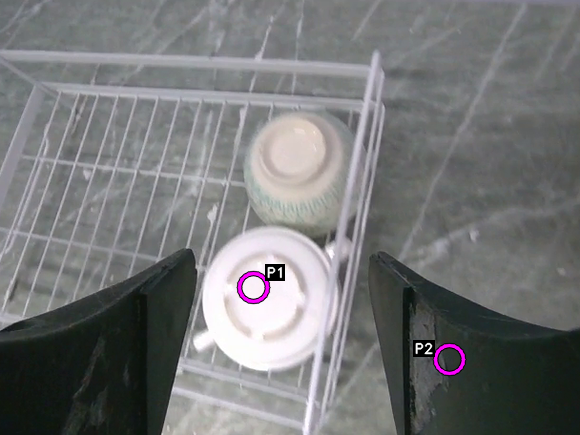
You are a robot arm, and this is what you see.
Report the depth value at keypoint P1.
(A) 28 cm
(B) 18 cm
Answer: (A) 28 cm
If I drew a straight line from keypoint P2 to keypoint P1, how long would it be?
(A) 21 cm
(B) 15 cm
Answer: (A) 21 cm
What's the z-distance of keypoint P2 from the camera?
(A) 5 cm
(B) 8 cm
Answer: (B) 8 cm
